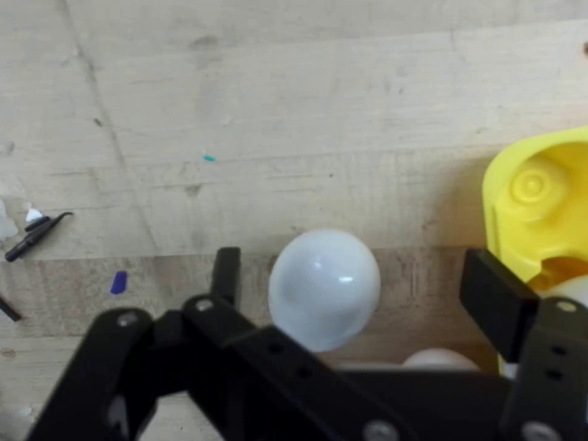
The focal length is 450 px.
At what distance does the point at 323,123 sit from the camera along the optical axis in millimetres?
191

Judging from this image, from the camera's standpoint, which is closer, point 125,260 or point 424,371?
point 424,371

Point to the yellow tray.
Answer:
(561, 178)

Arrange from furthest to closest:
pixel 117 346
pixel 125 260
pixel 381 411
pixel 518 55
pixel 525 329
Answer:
pixel 125 260 → pixel 518 55 → pixel 525 329 → pixel 117 346 → pixel 381 411

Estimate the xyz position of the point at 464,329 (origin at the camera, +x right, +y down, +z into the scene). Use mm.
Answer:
(83, 53, 224)

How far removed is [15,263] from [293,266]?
0.149 m

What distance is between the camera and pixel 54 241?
0.710 ft

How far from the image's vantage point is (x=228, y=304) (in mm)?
117

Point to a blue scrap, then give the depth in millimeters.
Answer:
(119, 282), 222 millimeters

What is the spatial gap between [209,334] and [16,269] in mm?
171

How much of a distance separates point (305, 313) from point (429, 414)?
94mm

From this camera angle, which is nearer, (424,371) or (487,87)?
(424,371)

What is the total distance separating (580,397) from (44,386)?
26.4cm

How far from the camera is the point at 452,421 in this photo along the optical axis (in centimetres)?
8.5

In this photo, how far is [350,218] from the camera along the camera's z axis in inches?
8.12

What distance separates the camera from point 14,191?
0.208 metres

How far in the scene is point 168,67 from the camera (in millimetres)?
185

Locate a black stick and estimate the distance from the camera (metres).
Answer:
(4, 305), 0.230 metres

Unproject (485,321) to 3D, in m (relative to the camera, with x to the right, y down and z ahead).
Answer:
(0.062, 0.033, 0.149)

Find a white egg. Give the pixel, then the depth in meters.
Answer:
(325, 288), 0.174 meters

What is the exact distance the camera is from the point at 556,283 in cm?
19.4
